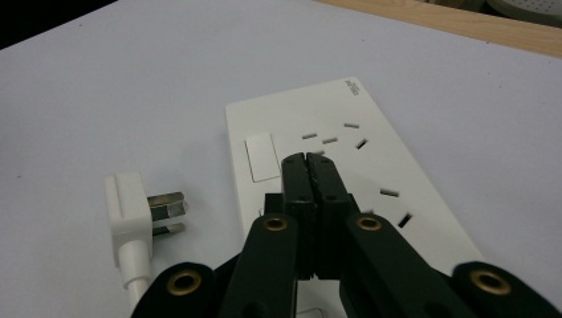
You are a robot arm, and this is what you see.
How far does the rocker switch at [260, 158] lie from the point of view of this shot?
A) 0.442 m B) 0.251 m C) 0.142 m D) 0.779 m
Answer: C
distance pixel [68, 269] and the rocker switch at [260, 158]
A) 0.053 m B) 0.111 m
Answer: B
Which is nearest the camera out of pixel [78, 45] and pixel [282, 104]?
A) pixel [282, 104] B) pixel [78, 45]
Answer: A
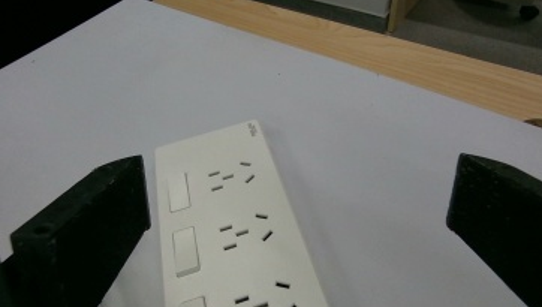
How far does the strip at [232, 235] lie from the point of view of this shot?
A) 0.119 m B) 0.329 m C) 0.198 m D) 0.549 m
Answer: C
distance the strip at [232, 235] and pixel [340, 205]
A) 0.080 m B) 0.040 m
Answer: A
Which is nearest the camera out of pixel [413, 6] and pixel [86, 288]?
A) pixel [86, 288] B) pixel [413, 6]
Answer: A
